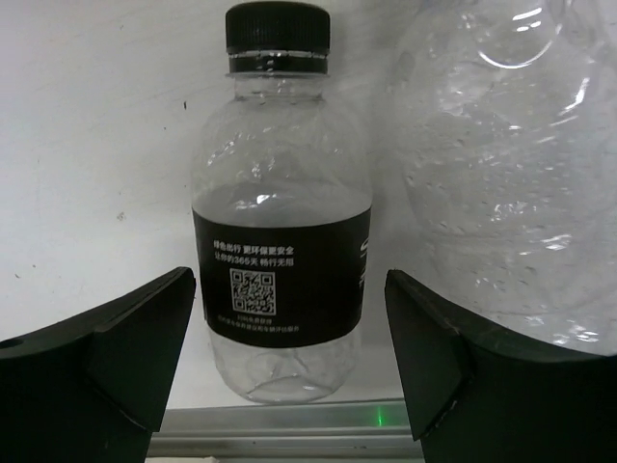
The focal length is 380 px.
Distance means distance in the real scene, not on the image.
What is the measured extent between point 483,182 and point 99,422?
0.471 feet

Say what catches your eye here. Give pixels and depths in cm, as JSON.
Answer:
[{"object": "black-capped bottle", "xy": [280, 241], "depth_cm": 11.0}, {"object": "plain bottle", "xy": [501, 174], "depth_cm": 14.2}]

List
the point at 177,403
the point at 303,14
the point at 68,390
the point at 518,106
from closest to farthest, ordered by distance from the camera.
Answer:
the point at 68,390, the point at 303,14, the point at 518,106, the point at 177,403

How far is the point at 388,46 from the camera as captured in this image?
13.1 centimetres

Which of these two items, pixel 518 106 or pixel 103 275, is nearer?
pixel 518 106

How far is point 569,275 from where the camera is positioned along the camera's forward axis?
154mm

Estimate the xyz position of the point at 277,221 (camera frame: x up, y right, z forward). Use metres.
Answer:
(0.004, -0.007, 0.109)

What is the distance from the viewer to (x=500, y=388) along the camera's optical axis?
0.202 feet

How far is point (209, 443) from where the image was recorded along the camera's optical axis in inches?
10.26

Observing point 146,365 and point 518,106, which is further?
point 518,106

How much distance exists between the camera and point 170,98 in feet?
0.51

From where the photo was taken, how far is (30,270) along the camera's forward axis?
21.8cm

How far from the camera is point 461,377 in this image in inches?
3.02

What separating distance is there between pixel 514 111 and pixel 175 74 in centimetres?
12.9

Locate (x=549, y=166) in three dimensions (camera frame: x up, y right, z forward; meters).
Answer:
(0.025, 0.092, 0.138)

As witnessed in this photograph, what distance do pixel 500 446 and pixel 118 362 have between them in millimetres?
83

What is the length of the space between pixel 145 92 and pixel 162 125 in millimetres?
15

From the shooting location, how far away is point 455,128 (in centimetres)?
13.8
